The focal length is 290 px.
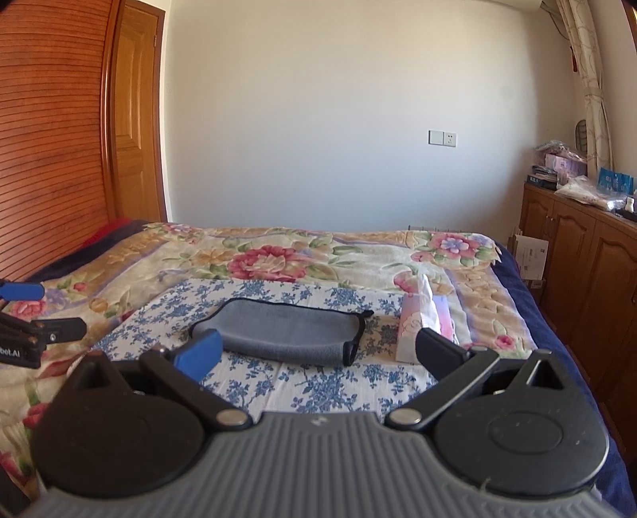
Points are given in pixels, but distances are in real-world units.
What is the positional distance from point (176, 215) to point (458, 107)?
2.085 meters

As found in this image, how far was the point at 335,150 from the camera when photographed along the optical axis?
167.3cm

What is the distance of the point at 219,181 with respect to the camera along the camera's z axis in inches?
74.20

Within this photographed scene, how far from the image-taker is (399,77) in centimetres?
143.2

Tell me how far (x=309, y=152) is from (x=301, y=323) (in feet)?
4.578

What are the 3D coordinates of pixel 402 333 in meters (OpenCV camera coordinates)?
(0.127, 0.113, 0.437)

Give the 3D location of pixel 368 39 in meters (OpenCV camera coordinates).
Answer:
(0.283, -1.310, 1.366)

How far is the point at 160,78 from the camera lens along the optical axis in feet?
5.250

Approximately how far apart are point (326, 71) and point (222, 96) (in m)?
0.698

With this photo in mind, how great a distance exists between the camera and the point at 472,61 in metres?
1.285

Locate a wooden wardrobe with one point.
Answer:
(52,140)

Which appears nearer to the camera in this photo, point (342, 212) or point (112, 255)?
point (112, 255)

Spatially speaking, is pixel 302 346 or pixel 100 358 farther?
pixel 302 346

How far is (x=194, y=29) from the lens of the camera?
1.467 metres

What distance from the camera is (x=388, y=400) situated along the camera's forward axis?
0.373 meters

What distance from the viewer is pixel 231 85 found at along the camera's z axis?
1611mm

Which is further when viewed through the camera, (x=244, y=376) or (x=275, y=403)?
(x=244, y=376)

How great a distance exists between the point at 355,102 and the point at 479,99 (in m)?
0.760
